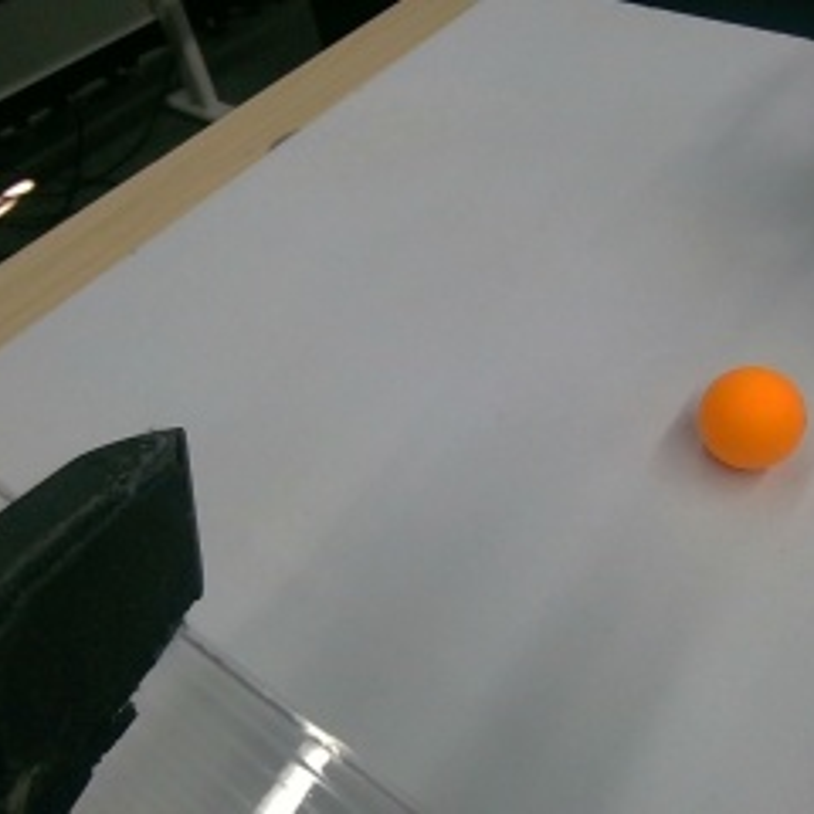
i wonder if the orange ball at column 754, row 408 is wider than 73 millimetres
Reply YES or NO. NO.
